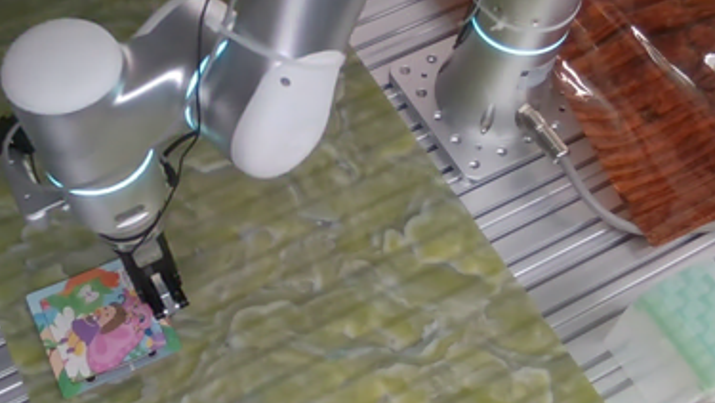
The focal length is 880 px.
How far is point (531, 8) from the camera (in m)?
1.02
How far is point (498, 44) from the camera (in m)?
1.09
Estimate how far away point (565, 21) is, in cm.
105.3
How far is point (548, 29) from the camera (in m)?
1.05
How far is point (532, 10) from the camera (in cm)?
102.2
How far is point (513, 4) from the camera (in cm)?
102.5
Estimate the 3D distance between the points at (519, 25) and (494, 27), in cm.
3.5
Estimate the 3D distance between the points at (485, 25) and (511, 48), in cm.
4.3
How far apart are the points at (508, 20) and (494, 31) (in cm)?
3.0
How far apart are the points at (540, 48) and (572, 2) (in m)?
0.07
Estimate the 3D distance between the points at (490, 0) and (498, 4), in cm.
1.3
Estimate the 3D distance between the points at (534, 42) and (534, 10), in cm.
5.6
